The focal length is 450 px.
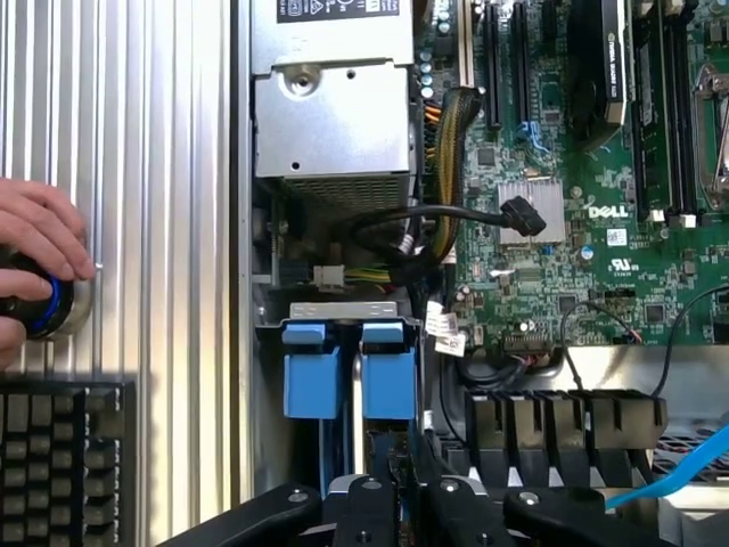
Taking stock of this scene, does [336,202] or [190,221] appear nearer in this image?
[336,202]

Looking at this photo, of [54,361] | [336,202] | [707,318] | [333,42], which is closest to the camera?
[333,42]

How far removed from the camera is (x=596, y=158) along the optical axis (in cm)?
31.7

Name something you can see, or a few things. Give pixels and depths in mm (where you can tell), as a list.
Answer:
- black cable (456, 215)
- keyboard (62, 457): 317 mm

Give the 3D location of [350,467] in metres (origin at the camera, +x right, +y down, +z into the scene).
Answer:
(-0.006, 0.082, 0.194)

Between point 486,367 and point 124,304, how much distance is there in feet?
0.94

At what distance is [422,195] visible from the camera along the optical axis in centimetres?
31.9

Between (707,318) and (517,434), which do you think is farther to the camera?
(707,318)

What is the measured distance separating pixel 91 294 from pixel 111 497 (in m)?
0.16

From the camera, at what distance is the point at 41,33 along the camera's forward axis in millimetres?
380

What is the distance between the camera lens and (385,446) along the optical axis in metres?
0.18

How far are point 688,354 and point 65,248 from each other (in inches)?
18.13

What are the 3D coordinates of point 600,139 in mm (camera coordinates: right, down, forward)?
(143, -84, 268)

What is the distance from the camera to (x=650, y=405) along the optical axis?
233 mm

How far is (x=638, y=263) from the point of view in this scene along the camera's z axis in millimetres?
310

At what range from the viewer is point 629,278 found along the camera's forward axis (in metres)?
0.31

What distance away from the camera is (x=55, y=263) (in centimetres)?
32.2

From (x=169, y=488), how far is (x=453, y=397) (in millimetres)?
234
